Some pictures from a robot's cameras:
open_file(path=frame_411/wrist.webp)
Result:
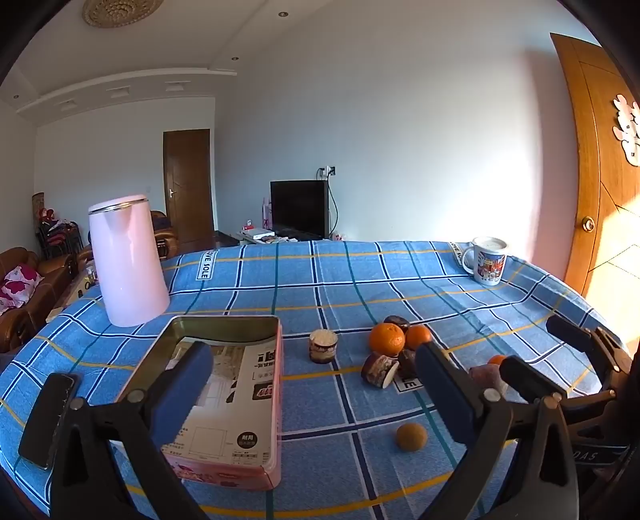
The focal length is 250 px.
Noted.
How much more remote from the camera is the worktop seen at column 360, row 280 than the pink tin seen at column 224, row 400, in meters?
about 0.279 m

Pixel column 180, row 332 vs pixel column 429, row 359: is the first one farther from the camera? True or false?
true

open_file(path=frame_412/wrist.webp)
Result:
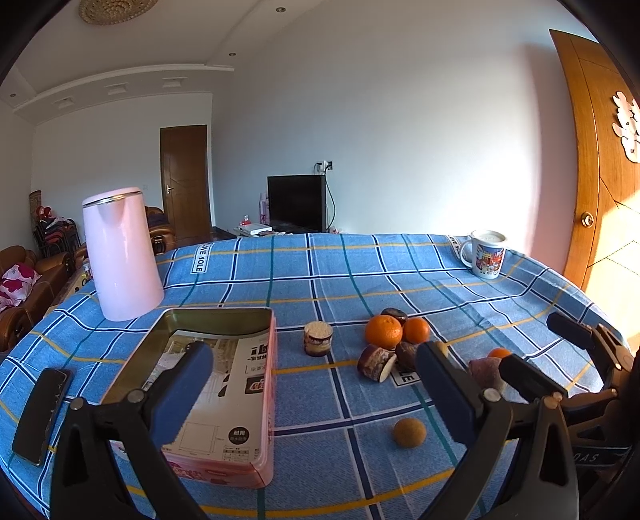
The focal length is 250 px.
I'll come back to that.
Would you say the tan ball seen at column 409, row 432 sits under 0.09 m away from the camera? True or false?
false

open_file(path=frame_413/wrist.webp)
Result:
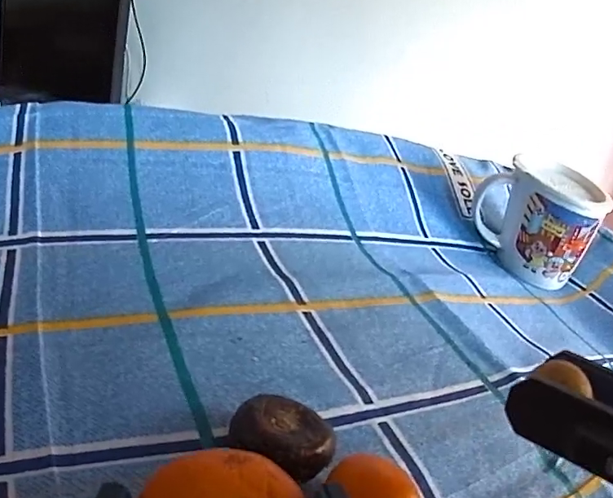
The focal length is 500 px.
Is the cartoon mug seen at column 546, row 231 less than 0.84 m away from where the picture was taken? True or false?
true

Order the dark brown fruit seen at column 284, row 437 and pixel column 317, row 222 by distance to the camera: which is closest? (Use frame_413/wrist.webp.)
the dark brown fruit seen at column 284, row 437

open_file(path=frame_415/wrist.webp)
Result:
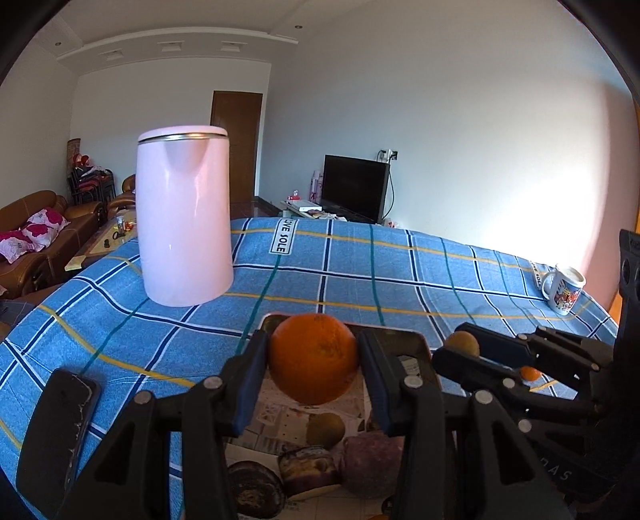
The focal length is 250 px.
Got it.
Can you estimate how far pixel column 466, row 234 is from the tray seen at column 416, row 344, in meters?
about 1.349 m

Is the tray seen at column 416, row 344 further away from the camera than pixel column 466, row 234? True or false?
false

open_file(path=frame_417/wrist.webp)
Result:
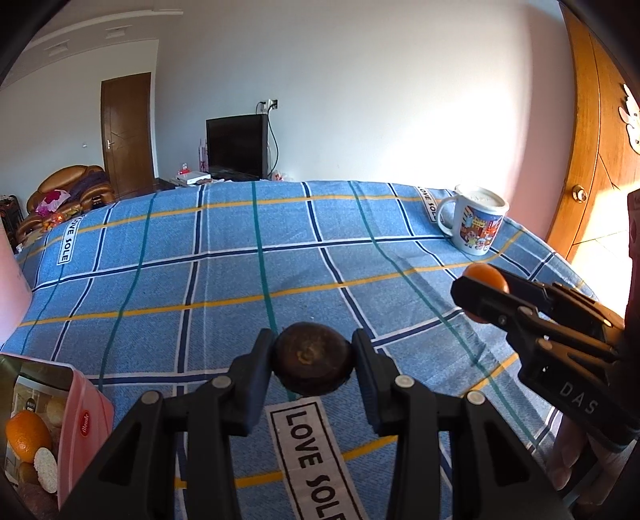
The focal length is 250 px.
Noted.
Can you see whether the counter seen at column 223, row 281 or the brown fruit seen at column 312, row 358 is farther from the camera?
the counter

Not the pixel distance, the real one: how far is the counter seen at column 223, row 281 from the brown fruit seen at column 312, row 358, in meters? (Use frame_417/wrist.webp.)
about 0.174 m

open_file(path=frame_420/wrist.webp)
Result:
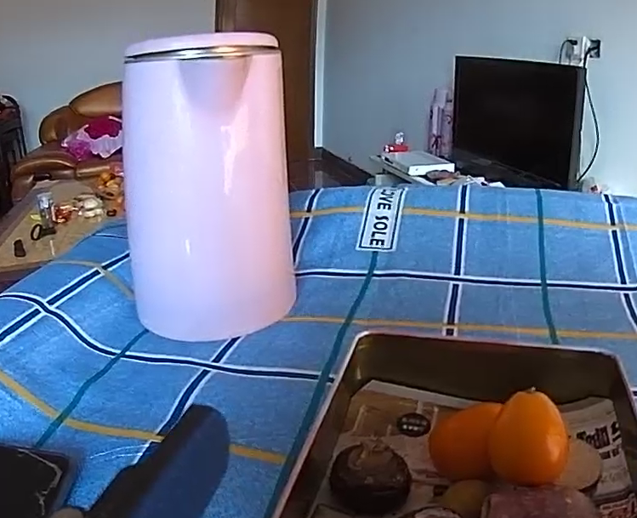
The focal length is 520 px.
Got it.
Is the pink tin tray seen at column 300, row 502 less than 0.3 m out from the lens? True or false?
true

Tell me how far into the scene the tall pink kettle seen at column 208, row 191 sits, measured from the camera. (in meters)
about 0.351 m

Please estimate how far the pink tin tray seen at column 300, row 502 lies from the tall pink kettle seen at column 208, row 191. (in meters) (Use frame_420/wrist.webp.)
about 0.217 m

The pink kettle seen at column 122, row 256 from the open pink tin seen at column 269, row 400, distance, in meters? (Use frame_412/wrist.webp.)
about 0.327 m

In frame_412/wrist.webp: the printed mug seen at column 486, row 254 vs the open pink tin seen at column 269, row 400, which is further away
the printed mug

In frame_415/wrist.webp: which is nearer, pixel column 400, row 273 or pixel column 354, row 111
pixel column 400, row 273

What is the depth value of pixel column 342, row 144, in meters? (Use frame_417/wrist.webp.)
about 1.205 m

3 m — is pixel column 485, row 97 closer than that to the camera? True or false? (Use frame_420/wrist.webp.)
true

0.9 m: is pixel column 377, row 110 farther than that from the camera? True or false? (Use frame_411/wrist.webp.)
true

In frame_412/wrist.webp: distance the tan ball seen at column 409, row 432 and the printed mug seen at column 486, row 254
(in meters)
about 0.462 m

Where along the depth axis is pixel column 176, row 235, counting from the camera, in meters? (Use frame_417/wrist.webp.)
about 0.277 m

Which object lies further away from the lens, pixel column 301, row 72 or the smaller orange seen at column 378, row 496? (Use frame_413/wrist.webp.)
pixel column 301, row 72

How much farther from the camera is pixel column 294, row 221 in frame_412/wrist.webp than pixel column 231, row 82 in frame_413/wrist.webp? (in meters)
0.594 m

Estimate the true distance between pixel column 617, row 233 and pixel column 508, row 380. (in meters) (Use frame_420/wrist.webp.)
about 0.269 m

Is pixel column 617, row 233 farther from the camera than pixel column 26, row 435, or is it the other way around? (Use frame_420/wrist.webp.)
pixel column 617, row 233

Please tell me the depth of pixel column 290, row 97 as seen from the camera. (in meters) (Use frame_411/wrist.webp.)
about 1.929 m

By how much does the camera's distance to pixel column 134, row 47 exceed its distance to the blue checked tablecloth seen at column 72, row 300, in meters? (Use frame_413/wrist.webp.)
about 1.287 m

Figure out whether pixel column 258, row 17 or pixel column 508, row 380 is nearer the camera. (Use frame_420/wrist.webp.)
pixel column 508, row 380

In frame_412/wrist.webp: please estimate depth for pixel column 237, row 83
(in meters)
about 2.572 m

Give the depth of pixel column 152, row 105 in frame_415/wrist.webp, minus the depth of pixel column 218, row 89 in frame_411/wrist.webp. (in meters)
-0.566 m

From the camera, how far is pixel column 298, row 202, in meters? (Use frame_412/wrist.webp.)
about 1.905 m

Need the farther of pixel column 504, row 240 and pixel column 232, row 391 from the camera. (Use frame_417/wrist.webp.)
pixel column 504, row 240

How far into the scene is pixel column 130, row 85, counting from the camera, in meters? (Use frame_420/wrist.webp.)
about 0.334 m

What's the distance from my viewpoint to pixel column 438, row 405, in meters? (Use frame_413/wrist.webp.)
about 0.225 m

